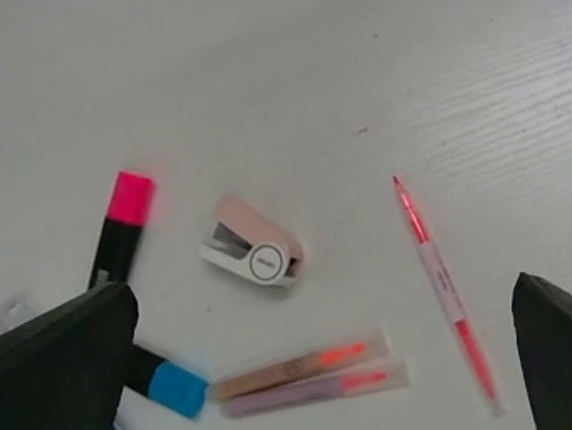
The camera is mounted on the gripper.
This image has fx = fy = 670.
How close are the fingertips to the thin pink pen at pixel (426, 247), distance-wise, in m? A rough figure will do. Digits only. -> 0.24
